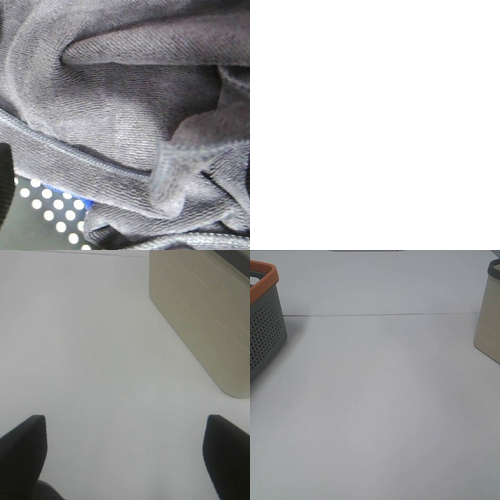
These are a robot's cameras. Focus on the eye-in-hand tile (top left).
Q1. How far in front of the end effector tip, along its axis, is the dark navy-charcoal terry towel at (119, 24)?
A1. ~4.9 cm

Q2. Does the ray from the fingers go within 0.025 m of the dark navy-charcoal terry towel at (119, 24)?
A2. no

